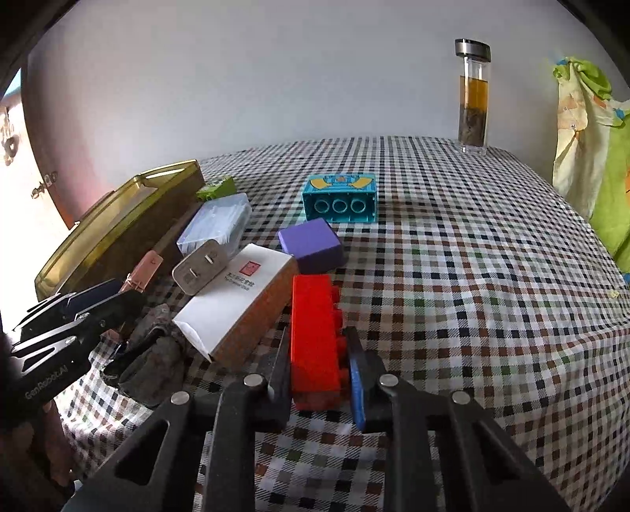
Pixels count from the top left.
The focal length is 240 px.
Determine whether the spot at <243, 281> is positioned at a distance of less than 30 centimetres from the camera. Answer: Yes.
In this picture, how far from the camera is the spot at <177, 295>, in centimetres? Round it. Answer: 17 centimetres.
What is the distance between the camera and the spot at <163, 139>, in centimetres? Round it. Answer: 45 centimetres.
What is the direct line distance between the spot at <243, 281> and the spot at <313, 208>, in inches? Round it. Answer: 4 inches.
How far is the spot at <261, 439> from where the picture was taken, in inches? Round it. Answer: 4 inches.
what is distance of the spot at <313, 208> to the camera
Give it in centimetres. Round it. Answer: 21 centimetres.
